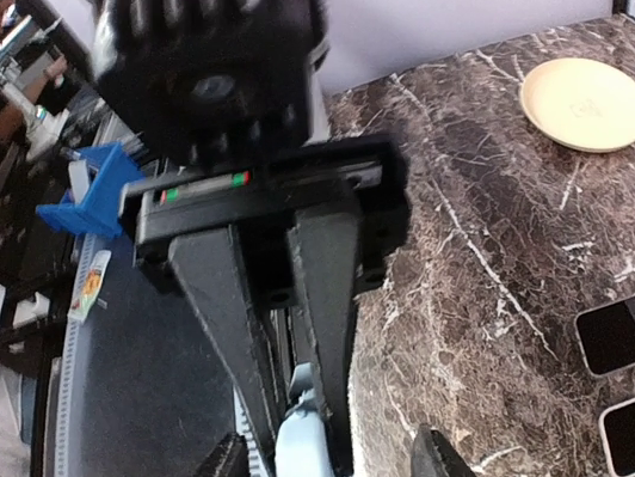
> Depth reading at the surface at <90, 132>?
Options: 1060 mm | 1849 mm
1060 mm
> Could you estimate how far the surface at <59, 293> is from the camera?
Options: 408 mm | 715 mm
715 mm
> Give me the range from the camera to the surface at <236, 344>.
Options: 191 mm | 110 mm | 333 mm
110 mm
